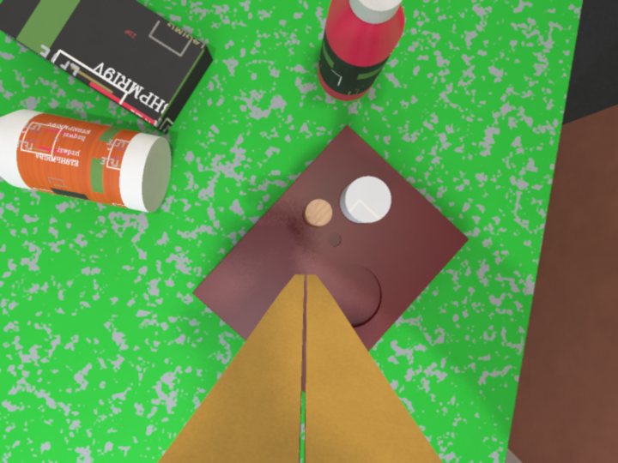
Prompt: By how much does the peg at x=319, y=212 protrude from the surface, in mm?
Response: 29 mm.

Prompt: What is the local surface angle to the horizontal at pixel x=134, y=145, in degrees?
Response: 34 deg.

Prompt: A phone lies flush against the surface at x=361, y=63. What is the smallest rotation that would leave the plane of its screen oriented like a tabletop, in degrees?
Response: 90 deg.

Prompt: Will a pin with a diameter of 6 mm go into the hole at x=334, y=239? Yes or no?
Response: Yes.

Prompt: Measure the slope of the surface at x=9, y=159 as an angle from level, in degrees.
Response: 21 deg.

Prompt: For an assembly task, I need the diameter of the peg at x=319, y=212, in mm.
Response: 20 mm.

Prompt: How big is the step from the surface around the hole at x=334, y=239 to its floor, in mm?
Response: 3 mm.

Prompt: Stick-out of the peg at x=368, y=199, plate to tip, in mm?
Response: 29 mm.

